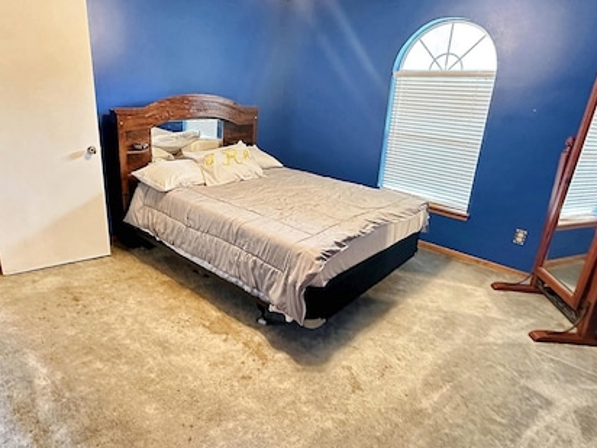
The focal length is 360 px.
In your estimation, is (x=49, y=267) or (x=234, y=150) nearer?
(x=49, y=267)

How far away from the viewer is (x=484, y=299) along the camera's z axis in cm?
291

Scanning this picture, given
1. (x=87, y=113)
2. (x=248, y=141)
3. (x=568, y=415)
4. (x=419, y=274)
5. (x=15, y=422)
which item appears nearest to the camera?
(x=15, y=422)

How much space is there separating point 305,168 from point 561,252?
9.01ft

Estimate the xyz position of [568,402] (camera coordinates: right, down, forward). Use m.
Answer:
(1.35, 0.89, 2.01)

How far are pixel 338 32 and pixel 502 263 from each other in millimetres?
2839

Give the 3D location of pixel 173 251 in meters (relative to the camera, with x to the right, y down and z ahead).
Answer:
(-0.98, 0.20, 2.74)

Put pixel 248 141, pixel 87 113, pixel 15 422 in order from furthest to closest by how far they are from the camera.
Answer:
pixel 248 141 > pixel 87 113 > pixel 15 422

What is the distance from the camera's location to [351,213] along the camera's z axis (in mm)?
2555

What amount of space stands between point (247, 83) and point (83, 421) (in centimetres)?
362

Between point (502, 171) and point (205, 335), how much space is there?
2.80 m

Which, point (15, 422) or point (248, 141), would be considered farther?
point (248, 141)

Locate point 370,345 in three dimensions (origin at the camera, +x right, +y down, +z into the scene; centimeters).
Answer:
(41, 72, 226)

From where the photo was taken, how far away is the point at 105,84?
9.64 ft

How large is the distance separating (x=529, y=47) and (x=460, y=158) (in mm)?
1013

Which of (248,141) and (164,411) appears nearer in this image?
(164,411)

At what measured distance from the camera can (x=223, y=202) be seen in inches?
104

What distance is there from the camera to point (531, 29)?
114 inches

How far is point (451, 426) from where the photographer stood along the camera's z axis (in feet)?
5.87

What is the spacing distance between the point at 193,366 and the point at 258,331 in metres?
0.47

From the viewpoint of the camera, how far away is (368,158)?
4.08 m

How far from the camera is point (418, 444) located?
1683mm

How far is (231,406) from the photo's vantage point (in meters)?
1.74
